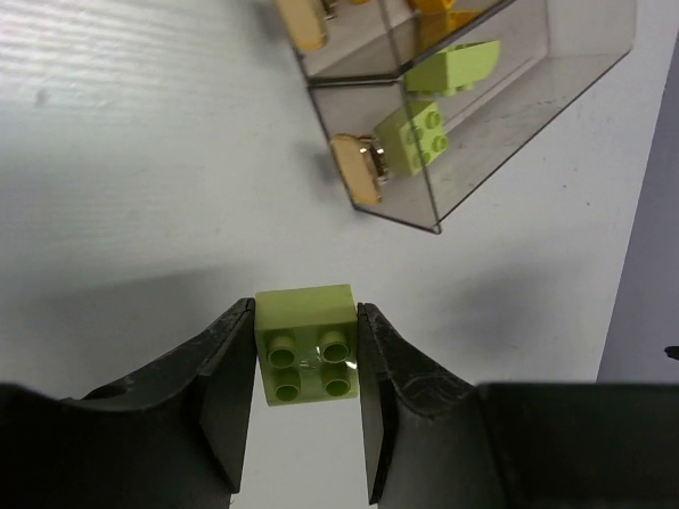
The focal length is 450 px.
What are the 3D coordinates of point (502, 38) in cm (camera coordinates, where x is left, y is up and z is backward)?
(-11.6, 15.3, -32.0)

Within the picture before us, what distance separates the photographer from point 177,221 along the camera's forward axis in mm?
207

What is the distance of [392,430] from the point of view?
0.07 metres

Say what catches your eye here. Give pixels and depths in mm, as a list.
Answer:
- brick (305, 354): 140 mm

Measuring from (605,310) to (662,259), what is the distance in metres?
0.10

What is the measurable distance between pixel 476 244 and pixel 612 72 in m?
0.23

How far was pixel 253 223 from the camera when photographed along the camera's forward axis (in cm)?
23.3

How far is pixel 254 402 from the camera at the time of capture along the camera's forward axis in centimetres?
26.3

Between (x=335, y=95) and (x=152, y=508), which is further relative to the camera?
(x=335, y=95)

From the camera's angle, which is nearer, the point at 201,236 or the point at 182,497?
the point at 182,497

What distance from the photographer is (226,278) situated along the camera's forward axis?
0.23 metres

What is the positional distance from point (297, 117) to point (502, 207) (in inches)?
8.36

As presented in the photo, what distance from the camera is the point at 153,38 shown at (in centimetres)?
18.2

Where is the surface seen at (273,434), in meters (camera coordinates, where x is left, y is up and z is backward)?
(0.041, -0.114, -0.278)

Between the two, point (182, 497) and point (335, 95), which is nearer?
point (182, 497)

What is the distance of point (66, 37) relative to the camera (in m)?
0.16

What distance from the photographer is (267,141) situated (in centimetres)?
22.6

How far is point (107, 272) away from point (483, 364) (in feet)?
1.11
